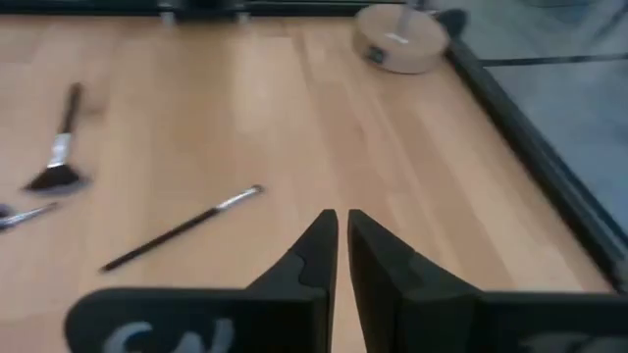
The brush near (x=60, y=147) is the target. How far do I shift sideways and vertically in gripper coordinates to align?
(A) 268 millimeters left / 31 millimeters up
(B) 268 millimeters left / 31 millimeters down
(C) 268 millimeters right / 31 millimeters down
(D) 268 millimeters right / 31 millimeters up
(B)
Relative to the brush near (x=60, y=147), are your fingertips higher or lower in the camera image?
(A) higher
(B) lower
(B)
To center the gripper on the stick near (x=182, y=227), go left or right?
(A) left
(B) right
(A)
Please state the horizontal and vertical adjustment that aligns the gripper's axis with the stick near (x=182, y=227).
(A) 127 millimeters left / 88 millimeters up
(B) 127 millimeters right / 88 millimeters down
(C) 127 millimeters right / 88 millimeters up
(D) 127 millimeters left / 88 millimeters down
(D)
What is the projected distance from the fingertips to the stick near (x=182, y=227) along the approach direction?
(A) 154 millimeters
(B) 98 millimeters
(A)
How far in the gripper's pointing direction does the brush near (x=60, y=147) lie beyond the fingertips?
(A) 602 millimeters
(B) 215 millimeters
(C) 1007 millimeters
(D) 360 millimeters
(B)
